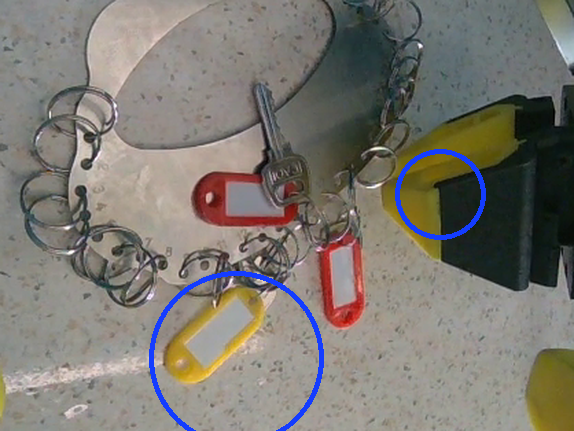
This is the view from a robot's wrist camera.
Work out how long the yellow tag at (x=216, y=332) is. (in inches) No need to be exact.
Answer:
I'd guess 2 in.
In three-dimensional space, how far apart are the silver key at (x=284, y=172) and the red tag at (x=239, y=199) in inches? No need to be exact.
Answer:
Roughly 1 in.
